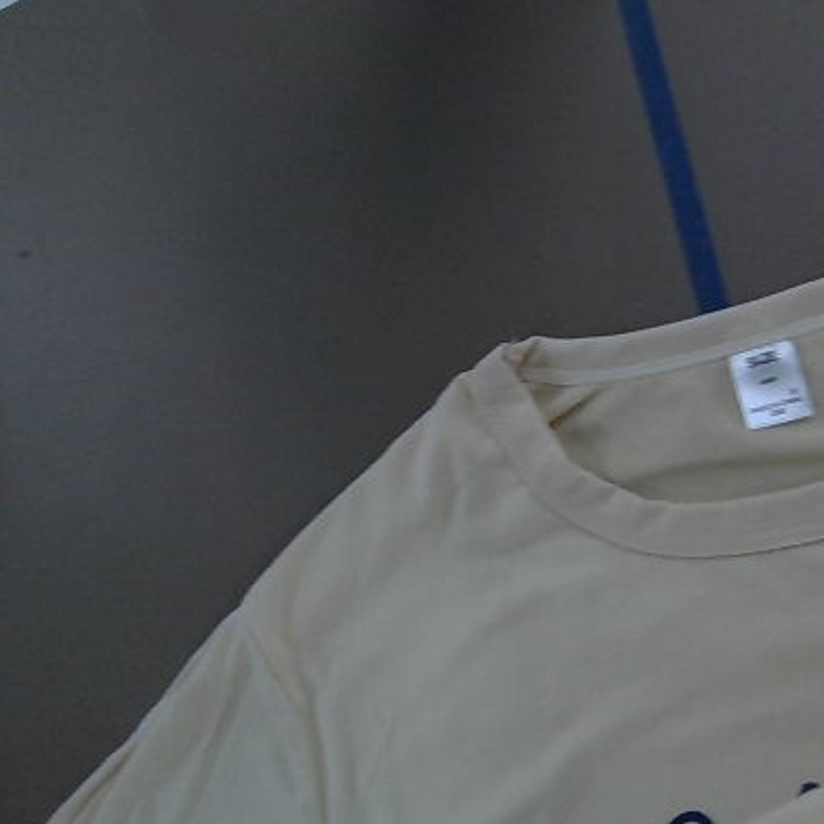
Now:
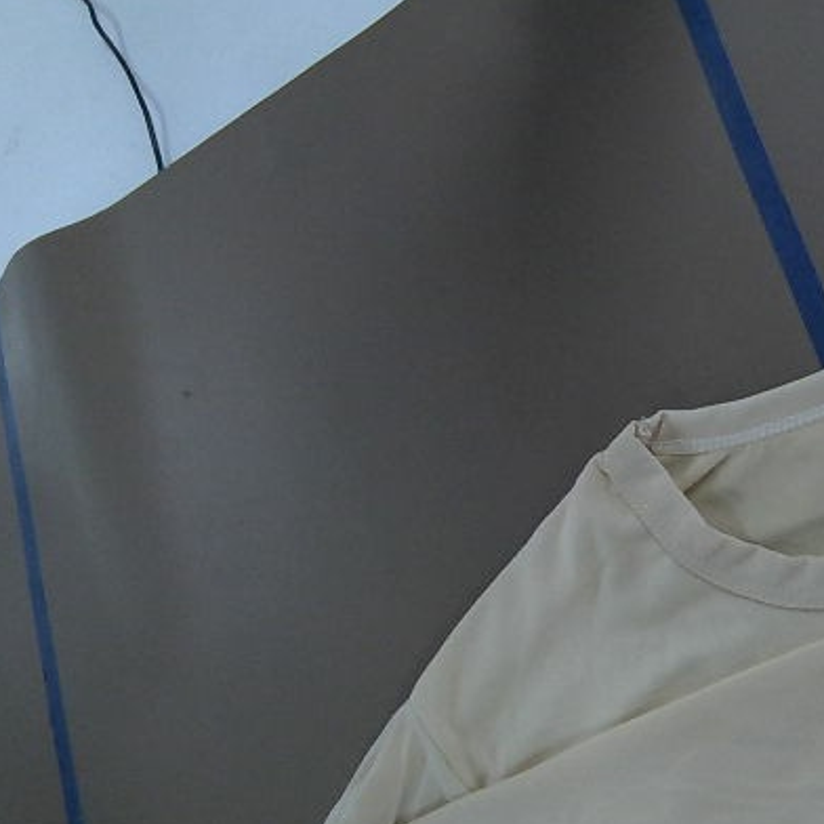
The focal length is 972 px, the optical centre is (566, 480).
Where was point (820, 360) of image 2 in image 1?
[699, 304]
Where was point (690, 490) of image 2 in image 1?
[555, 421]
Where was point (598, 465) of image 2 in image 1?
[462, 385]
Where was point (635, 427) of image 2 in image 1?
[505, 351]
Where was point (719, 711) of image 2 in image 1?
[559, 647]
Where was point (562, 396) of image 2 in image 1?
[435, 309]
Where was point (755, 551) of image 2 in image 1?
[613, 492]
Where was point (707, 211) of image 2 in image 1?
[606, 134]
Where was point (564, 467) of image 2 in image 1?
[429, 384]
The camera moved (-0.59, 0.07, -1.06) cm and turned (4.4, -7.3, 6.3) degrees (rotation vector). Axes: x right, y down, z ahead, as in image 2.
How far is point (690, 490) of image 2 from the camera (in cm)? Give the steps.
In image 1: (555, 421)
Lens distortion: small
Corrected for the turn = (555, 421) rotated by (-4.4, 7.3, -6.3) degrees = (677, 490)
Parallax in x = 677 − 690 = -13 px
Pixels from centre = 677 − 566 = 111 px
Depth = (focal length × move right − pixels from centre × move ahead) / parallax = (972 × (-0.59) − 111 × (-1.06)) / (-13) = (-573.48 − (-117.66)) / (-13) = -455.82 / (-13) = 35.1 cm
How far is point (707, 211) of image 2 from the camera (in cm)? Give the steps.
In image 1: (606, 134)
Lens distortion: small
Corrected for the turn = (606, 134) rotated by (-4.4, 7.3, -6.3) degrees = (695, 204)
Parallax in x = 695 − 707 = -12 px
Pixels from centre = 695 − 566 = 129 px
Depth = (focal length × move right − pixels from centre × move ahead) / parallax = (972 × (-0.59) − 129 × (-1.06)) / (-12) = (-573.48 − (-136.74)) / (-12) = -436.74 / (-12) = 36.4 cm
